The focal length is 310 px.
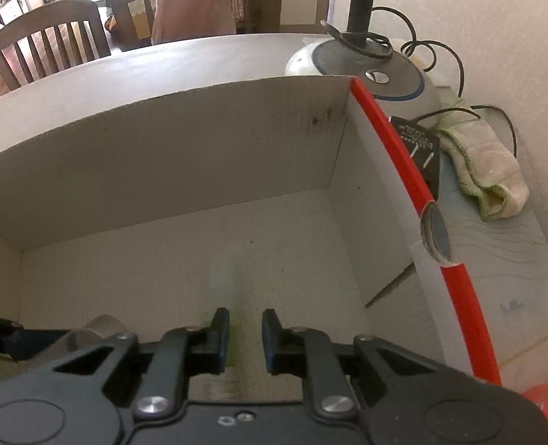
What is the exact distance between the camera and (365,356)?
7.7 cm

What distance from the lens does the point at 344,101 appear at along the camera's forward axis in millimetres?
173

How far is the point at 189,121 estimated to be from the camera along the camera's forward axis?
166 mm

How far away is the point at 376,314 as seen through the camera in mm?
186

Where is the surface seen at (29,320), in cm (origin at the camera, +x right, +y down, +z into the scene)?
(-19.1, 7.5, 18.1)

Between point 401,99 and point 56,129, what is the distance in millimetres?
290

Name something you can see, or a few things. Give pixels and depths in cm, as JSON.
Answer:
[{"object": "black adapter", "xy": [416, 145], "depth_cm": 23.3}, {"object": "folded cloth", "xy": [483, 170], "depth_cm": 26.3}]

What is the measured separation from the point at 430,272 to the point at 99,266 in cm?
21.9

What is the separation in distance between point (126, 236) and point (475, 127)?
381 millimetres

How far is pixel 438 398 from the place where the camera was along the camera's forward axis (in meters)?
0.053

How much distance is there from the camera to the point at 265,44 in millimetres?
372

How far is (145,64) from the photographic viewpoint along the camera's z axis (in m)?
0.349

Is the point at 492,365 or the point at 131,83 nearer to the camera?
the point at 492,365

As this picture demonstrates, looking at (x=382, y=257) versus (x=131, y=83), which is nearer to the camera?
(x=382, y=257)

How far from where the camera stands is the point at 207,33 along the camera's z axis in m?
0.731

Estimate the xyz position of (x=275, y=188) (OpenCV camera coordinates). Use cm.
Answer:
(0.1, -2.6, 23.5)

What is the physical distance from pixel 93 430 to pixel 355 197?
184mm

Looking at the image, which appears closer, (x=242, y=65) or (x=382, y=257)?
(x=382, y=257)
